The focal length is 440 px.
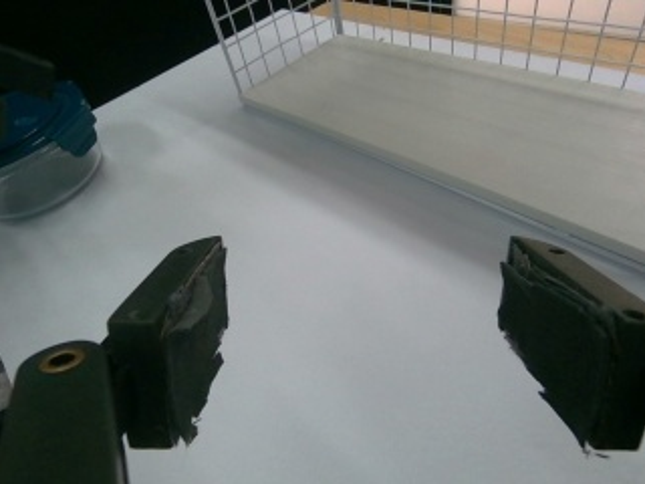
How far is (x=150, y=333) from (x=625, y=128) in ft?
1.136

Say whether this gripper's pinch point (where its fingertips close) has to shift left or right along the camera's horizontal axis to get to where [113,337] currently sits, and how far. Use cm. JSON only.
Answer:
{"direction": "left", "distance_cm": 4.3}

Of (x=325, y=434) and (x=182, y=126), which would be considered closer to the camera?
(x=325, y=434)

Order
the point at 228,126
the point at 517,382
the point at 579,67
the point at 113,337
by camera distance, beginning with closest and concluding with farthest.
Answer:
the point at 113,337, the point at 517,382, the point at 579,67, the point at 228,126

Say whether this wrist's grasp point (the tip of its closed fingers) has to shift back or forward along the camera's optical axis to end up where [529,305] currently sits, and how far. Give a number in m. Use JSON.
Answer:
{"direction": "back", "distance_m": 0.020}

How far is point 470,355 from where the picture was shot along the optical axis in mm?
229

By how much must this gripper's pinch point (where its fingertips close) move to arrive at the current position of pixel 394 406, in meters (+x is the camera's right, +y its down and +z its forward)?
(0.026, 0.076, 0.107)

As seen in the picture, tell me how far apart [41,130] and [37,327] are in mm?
173

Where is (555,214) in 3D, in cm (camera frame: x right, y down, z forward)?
(14.1, -1.6, 26.3)

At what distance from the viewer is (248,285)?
11.51 inches

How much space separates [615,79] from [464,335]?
0.267m

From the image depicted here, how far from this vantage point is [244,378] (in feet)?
0.807

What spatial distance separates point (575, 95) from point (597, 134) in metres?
0.052

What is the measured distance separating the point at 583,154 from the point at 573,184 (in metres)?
0.032

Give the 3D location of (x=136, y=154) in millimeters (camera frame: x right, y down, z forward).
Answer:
(-186, -87, 438)

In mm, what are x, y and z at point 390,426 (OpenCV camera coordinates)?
(33, 90, 213)

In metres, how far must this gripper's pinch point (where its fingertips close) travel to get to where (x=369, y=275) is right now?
0.167

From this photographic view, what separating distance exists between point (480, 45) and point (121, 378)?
0.464 meters

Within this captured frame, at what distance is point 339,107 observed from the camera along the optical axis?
39.7cm

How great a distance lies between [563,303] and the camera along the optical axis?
0.081 meters

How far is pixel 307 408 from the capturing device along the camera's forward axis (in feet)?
0.746

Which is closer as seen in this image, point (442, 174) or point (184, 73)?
point (442, 174)

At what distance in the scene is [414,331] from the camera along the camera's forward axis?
0.804 feet

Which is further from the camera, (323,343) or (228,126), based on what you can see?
(228,126)

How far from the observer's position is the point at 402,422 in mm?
213

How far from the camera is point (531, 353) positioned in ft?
0.302

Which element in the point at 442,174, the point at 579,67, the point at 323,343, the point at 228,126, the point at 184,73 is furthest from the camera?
the point at 184,73
